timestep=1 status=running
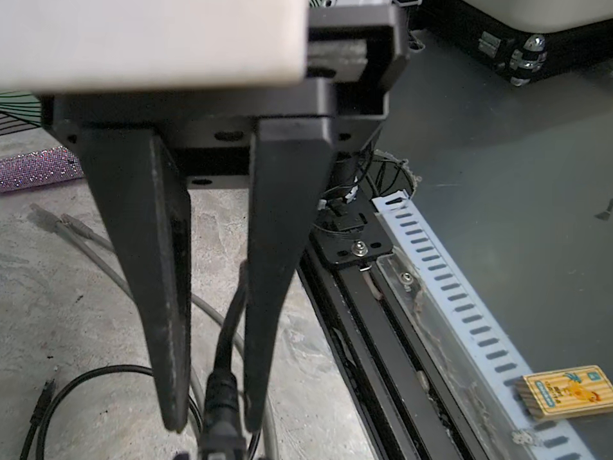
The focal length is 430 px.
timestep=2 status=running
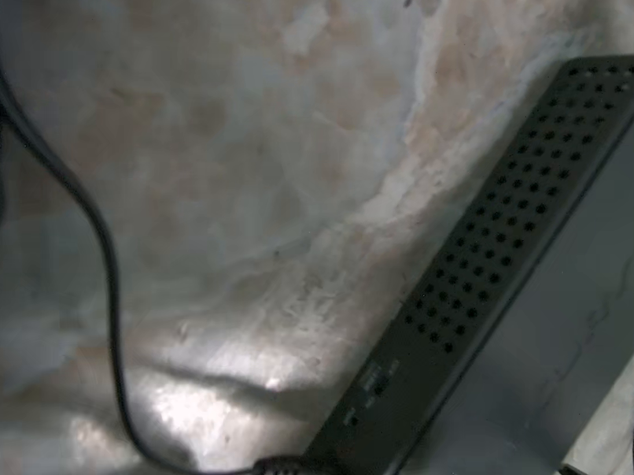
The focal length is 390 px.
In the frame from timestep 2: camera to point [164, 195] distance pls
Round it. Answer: 7 centimetres
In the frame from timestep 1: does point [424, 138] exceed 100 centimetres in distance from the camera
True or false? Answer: False
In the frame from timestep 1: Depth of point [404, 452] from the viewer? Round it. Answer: 34 centimetres
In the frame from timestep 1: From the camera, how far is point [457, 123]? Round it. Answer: 61 centimetres
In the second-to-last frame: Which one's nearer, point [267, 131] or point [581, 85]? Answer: Point [267, 131]
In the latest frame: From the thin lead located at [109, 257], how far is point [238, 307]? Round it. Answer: 3 centimetres
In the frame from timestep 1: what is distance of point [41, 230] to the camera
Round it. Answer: 44 centimetres
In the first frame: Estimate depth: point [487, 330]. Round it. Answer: 42 centimetres
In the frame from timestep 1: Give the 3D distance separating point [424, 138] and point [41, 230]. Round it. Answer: 48 centimetres
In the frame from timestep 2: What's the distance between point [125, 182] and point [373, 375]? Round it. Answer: 8 centimetres
